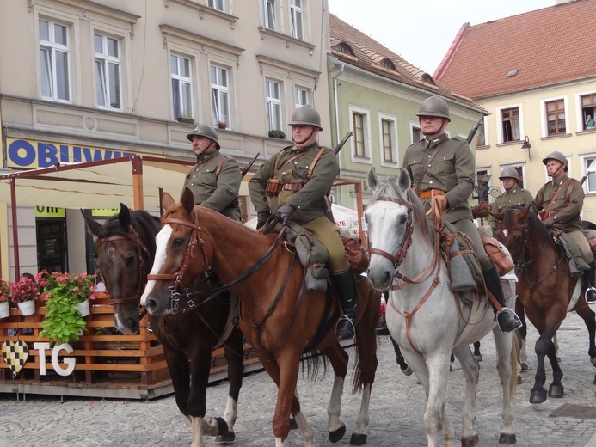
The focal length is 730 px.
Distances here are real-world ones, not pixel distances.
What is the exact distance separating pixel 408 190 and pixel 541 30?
44.9 m

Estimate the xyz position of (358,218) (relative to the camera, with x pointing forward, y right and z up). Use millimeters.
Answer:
(14352, 1189, 93)

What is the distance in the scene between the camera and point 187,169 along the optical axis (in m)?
9.99

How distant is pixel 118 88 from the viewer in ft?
57.0

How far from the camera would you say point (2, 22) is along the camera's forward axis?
14586mm

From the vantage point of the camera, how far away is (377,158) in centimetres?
2789

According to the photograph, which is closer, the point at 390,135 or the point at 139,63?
the point at 139,63

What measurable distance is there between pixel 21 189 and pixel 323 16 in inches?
637

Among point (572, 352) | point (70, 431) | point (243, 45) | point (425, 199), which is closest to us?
point (425, 199)

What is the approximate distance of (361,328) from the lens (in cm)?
688

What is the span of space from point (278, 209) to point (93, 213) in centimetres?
1257

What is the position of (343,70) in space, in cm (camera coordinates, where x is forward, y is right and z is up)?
(2547, 160, 538)

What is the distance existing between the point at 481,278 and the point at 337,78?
20.6m

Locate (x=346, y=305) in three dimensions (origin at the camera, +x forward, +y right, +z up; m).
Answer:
(5.95, 0.39, -0.67)

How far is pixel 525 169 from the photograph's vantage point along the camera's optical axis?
42562 millimetres

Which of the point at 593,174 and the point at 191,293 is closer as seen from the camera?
the point at 191,293

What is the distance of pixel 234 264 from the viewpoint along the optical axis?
17.7ft

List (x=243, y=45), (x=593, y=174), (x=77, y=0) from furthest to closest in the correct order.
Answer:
(x=593, y=174)
(x=243, y=45)
(x=77, y=0)

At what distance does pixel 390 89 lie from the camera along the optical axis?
28.5 metres

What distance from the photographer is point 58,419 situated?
26.1ft

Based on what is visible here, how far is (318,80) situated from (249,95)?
4.06 m

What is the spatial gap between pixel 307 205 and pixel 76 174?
567 centimetres

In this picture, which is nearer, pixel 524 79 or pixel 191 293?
pixel 191 293
